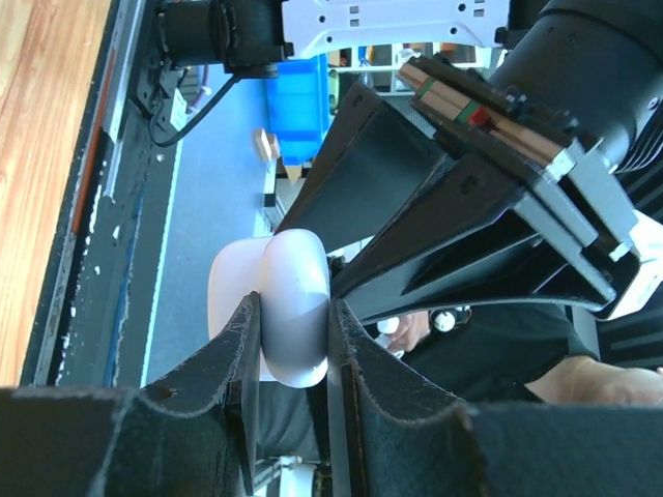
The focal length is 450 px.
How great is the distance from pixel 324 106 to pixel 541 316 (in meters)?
0.66

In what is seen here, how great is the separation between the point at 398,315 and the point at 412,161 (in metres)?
0.07

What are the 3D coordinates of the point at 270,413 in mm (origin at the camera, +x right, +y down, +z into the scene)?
(-132, 357, 956)

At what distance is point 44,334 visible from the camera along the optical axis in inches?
12.09

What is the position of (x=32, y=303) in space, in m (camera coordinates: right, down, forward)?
(-0.206, 0.038, 0.293)

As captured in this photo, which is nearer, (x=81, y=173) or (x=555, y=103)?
(x=555, y=103)

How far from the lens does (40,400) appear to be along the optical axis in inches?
1.28

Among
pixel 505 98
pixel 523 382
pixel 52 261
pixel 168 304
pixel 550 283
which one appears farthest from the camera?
pixel 523 382

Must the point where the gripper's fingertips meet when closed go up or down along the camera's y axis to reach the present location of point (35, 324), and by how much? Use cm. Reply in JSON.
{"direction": "down", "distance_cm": 3.4}

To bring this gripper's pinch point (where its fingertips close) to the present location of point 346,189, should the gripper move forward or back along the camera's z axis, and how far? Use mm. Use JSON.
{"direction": "forward", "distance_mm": 32}

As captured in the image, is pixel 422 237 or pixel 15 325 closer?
pixel 422 237

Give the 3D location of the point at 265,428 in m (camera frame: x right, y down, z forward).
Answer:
(-0.140, 0.381, 0.936)

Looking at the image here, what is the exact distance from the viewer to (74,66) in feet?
1.09

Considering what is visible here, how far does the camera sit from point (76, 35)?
1.097 ft

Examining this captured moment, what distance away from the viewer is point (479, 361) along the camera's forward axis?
1006 millimetres

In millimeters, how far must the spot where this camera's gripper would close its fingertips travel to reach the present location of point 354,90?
90

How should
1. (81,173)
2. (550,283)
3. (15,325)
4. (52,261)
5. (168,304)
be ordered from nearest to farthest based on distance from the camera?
(550,283) < (15,325) < (52,261) < (81,173) < (168,304)

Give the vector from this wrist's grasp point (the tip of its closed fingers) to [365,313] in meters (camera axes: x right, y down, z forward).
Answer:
(0.024, 0.004, 0.011)

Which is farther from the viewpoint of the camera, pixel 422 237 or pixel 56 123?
pixel 56 123

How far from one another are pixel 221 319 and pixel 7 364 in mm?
210

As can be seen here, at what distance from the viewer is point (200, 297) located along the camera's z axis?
1.917ft

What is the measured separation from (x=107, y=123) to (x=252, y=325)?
1.130ft

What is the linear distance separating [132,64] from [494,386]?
0.93 metres

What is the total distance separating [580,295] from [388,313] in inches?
2.92

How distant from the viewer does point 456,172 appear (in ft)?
0.44

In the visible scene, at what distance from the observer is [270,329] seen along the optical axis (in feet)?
0.45

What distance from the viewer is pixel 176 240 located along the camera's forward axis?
1.677 ft
